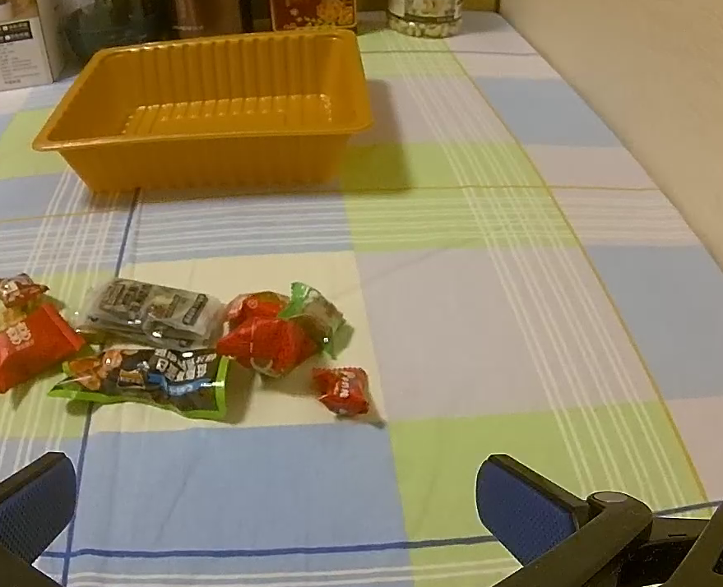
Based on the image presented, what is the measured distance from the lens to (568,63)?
65.8 cm

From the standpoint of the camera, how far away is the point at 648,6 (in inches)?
18.91

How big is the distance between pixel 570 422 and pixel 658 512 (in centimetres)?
7.5

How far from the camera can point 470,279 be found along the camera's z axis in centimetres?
42.0

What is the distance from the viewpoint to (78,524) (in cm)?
27.8

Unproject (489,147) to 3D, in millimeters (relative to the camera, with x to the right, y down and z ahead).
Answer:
(119, -133, 546)

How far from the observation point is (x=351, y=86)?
19.49 inches

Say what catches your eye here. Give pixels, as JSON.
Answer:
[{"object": "orange tray", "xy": [213, 129]}]

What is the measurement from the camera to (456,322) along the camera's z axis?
39.1 centimetres

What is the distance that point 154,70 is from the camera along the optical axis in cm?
58.0

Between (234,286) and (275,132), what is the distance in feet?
0.391

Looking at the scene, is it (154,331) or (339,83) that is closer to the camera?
(154,331)

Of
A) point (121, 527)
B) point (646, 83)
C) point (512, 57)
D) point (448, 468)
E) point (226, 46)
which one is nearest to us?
point (121, 527)

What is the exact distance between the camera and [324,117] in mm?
578

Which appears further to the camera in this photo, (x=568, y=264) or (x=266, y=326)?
(x=568, y=264)

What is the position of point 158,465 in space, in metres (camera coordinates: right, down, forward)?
(-0.107, 0.092, 0.307)

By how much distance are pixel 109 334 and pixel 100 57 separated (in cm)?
34.6

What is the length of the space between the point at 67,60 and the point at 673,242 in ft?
2.342
